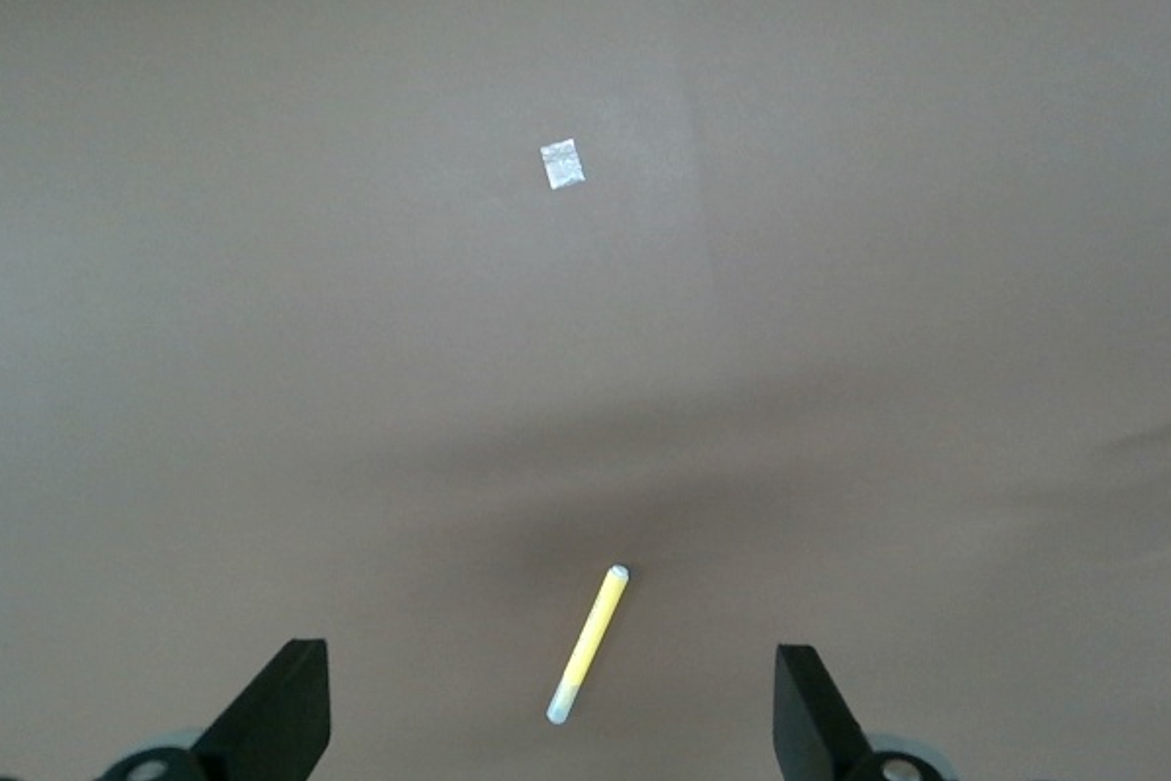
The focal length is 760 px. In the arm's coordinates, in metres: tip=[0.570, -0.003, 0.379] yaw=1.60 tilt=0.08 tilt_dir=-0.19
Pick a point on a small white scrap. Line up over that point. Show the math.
Small white scrap: at (563, 164)
Going straight down, the gripper lands at: (596, 371)
Offset right in the picture ≈ -0.020 m
Offset up in the picture ≈ 0.146 m
Picture right, in the arm's axes = (cos(yaw), sin(yaw)) = (cos(1.60), sin(1.60)) = (-0.029, 1.000)
Picture up, in the arm's axes = (-sin(yaw), cos(yaw)) = (-1.000, -0.029)
Move = offset right · picture right + offset up · picture up = -0.020 · (-0.029, 1.000) + 0.146 · (-1.000, -0.029) = (-0.145, -0.024) m
Target = tip + move = (0.570, -0.003) + (-0.145, -0.024) = (0.425, -0.027) m
Length of the move = √((-0.145)² + (-0.024)²) = 0.147 m
Lined up already (within 0.02 m)? 0.147 ≥ 0.02, so no
